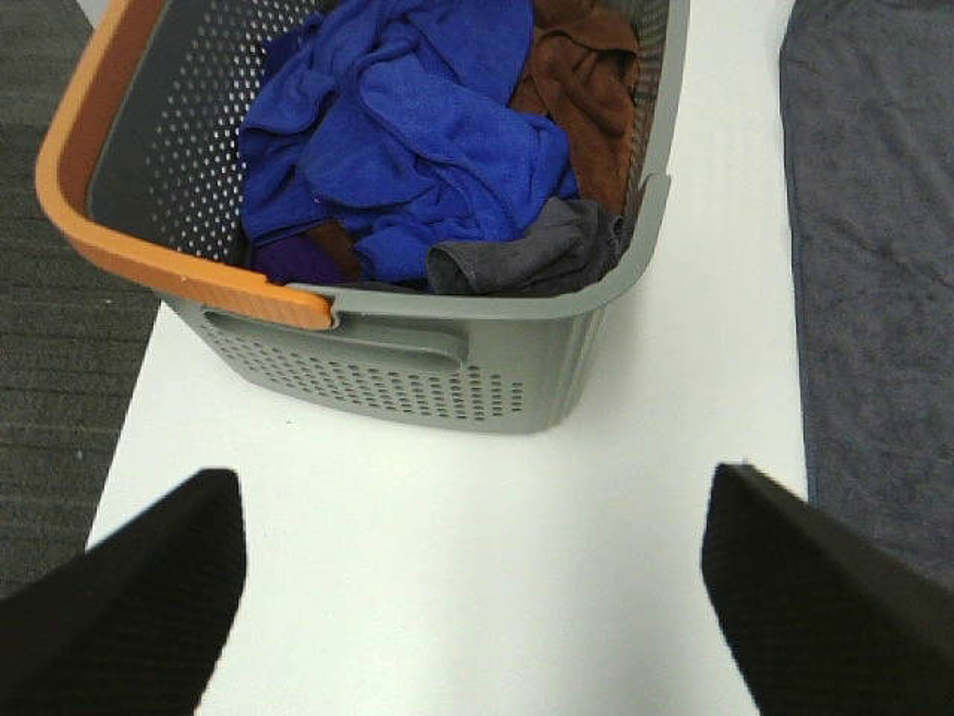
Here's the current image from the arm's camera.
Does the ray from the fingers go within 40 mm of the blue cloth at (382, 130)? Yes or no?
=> No.
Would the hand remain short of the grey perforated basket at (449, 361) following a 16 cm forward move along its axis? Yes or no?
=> Yes.
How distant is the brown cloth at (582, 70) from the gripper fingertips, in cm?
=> Around 44.6 cm.
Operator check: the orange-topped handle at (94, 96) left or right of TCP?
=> Left.
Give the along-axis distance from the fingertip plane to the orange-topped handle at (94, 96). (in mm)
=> Around 252 mm.
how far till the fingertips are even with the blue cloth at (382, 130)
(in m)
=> Around 0.368 m.
